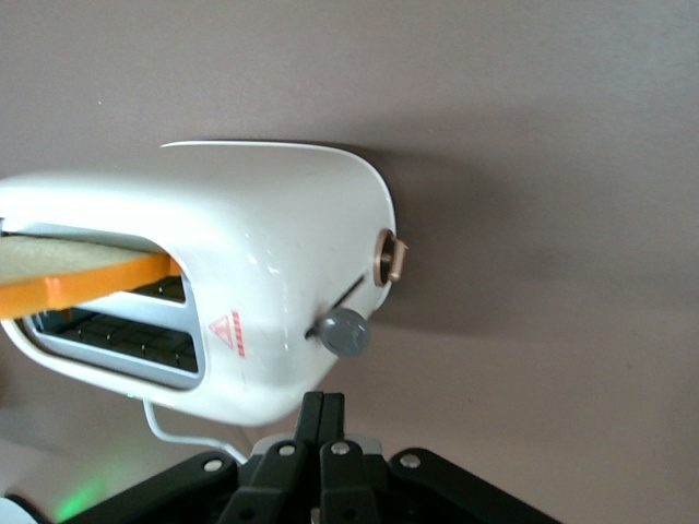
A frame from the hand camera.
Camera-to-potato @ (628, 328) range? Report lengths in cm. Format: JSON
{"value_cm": null}

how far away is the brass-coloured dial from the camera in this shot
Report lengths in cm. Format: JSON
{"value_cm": 28}

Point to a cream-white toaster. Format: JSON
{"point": [274, 274]}

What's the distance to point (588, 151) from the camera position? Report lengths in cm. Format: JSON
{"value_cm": 26}

